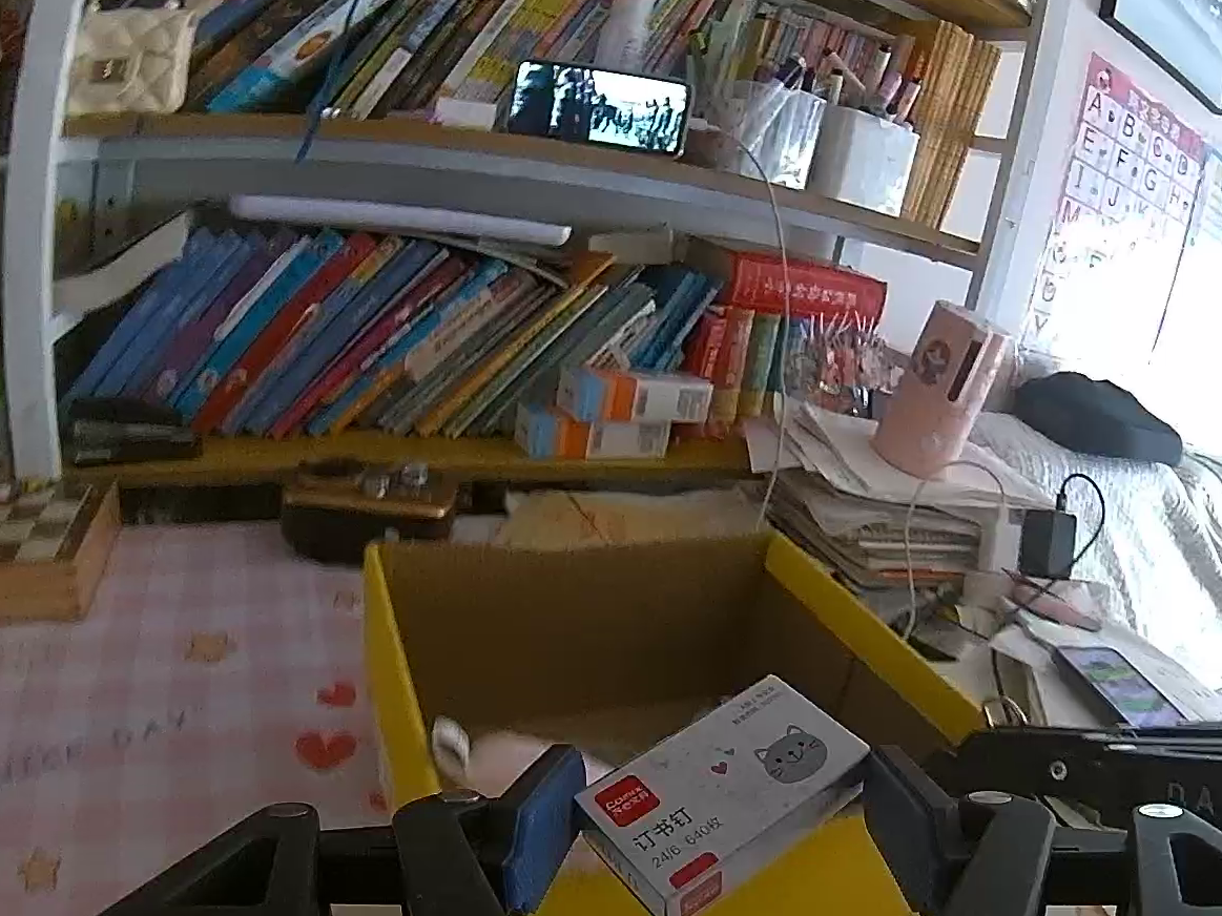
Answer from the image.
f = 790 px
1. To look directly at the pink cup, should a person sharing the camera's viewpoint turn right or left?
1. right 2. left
1
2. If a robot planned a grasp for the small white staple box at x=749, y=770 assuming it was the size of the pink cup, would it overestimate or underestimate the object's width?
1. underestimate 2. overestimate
2
